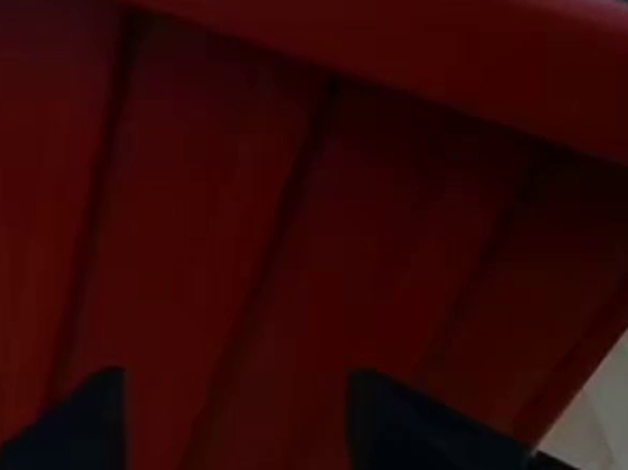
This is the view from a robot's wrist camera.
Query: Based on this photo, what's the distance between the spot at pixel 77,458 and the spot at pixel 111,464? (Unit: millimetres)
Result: The vector from the spot at pixel 77,458 to the spot at pixel 111,464 has a length of 14 mm.
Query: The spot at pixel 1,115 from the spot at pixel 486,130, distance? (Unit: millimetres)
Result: The vector from the spot at pixel 1,115 to the spot at pixel 486,130 has a length of 72 mm.
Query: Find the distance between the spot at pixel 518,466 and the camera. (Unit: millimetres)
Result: From the viewpoint of this photo, the spot at pixel 518,466 is 74 mm away.
